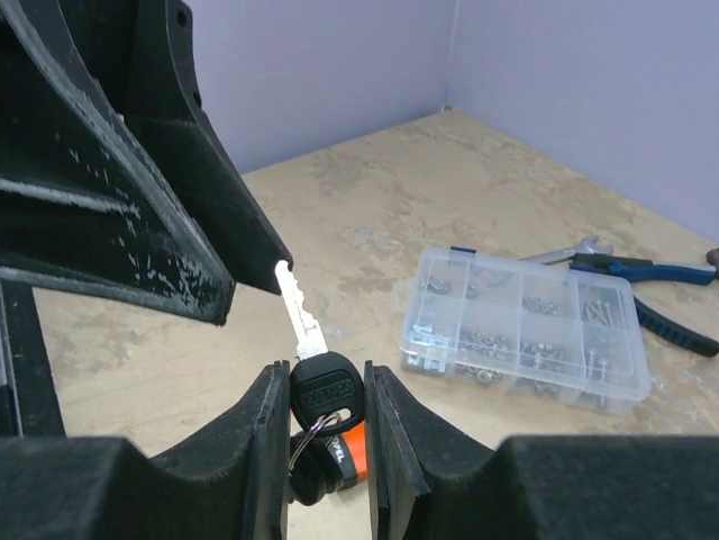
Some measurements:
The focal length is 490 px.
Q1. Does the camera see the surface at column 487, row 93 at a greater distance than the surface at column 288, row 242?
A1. yep

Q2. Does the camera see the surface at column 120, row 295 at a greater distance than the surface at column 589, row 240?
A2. nope

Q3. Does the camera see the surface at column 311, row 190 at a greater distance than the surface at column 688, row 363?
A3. yep

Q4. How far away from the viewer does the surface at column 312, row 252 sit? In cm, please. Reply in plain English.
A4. Measured from the camera, the surface at column 312, row 252 is 56.9 cm away.

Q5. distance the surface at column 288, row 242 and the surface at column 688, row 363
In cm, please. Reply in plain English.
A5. A straight line from the surface at column 288, row 242 to the surface at column 688, row 363 would be 42.5 cm long.

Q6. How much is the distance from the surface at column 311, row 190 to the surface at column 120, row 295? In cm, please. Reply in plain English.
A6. distance from the surface at column 311, row 190 to the surface at column 120, row 295 is roughly 55.3 cm

